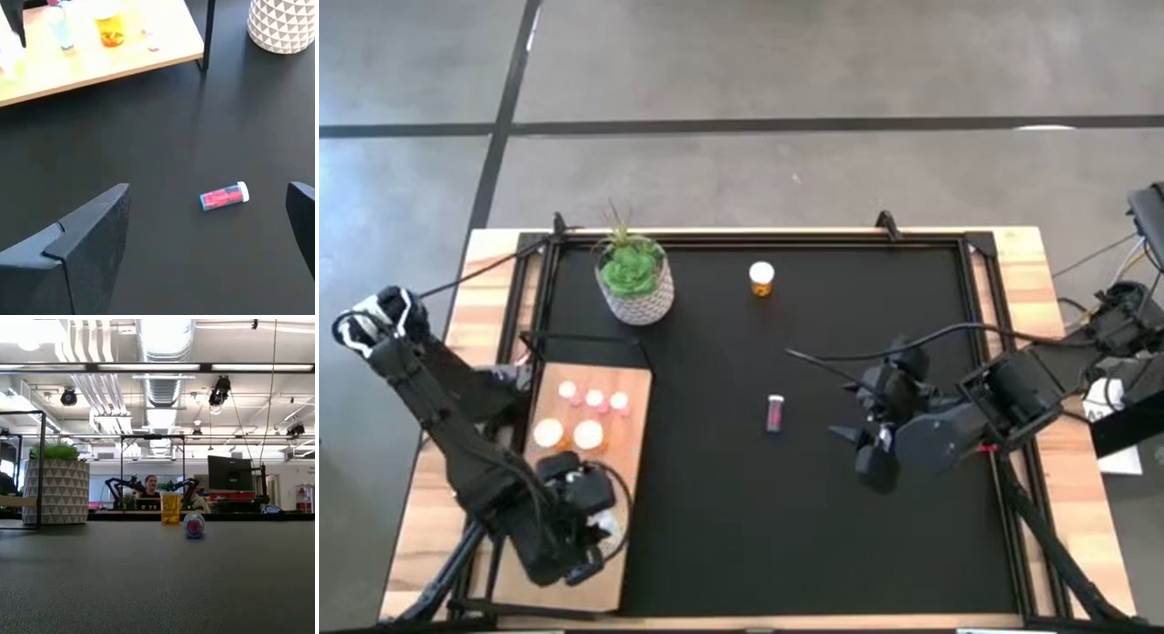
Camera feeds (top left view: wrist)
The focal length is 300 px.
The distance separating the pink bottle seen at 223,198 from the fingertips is 29.4 cm.
